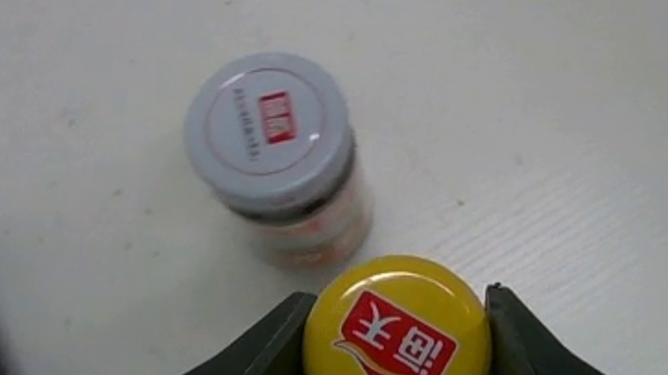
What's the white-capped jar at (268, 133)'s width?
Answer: Approximately 6 cm.
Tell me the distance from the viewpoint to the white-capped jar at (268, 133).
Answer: Approximately 27 cm.
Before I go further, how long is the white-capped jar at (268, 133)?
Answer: Approximately 9 cm.
